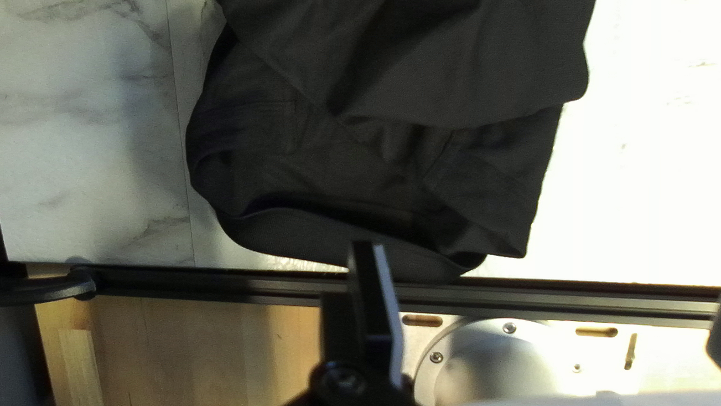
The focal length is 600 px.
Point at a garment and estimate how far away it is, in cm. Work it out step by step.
Position in the image: (397, 68)
Edge pixels: (191, 118), (558, 118)
Apparent size = 558 - 191 = 367 px
True size ≈ 21.5 cm
Distance = focal length · true size / apparent size = 600 · 21.5 / 367 = 35.1 cm
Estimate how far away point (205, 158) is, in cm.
34.8
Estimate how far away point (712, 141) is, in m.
0.36
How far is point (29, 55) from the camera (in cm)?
41.7
